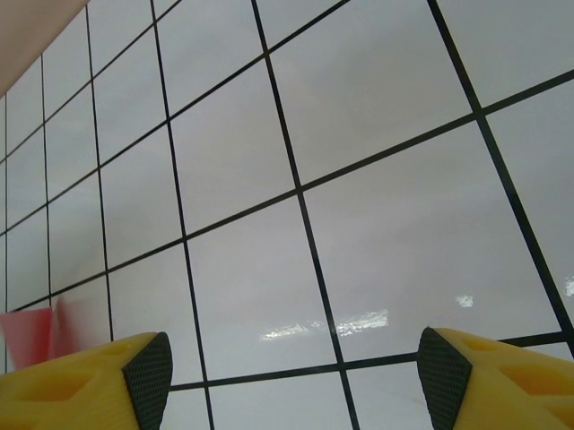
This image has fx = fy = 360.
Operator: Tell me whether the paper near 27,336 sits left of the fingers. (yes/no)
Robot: Yes.
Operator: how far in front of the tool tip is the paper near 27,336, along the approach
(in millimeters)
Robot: Around 178 mm.
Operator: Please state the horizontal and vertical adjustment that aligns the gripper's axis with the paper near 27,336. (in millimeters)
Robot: Left: 247 mm / down: 174 mm.
